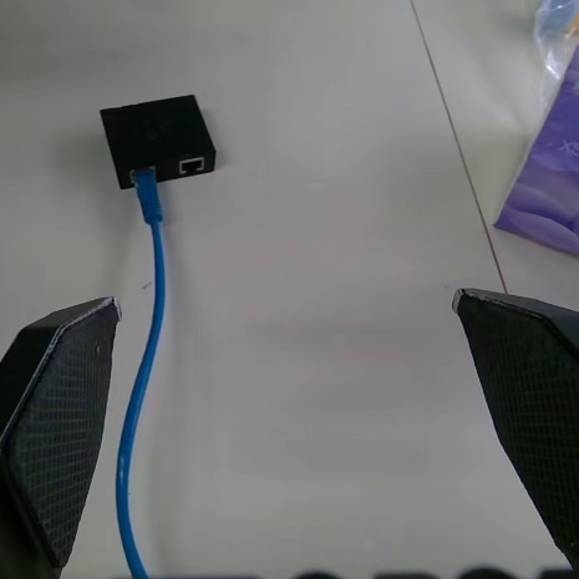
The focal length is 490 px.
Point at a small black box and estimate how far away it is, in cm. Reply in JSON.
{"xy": [163, 133], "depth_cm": 28.0}
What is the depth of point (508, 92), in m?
0.35
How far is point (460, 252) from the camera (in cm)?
28.1
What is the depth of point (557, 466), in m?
0.07
